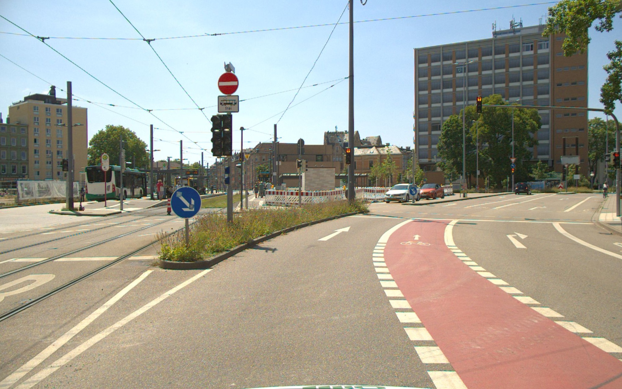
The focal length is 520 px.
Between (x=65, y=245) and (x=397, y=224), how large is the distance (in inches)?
473

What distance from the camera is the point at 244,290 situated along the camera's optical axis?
7805 mm

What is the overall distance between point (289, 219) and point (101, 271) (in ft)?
29.9

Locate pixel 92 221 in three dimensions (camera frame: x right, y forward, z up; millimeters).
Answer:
(-10167, 23731, -1320)

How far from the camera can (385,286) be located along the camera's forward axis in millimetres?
8274

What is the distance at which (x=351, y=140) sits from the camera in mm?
27876

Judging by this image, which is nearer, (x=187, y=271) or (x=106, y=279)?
(x=106, y=279)

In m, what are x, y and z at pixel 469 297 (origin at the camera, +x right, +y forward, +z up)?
(2.18, 7.44, -1.44)

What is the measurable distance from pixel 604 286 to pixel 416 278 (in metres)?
3.00

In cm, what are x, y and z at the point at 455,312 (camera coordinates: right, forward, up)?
(174, 652, -143)

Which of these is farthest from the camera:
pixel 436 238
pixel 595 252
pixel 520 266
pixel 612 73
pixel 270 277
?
pixel 612 73

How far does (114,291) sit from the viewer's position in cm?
753

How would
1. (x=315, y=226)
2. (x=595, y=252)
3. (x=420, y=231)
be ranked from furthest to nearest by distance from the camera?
(x=315, y=226) > (x=420, y=231) > (x=595, y=252)

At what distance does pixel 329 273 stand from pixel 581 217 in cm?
2108

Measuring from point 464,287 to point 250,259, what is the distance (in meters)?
4.52

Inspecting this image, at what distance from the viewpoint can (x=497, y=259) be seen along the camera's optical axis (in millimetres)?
11338

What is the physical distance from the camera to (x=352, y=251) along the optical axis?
12423mm

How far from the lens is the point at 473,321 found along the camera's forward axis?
615 cm

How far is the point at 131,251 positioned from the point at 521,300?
8.85m

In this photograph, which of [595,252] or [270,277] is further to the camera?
[595,252]

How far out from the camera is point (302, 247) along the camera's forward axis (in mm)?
13120

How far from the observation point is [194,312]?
21.2 ft
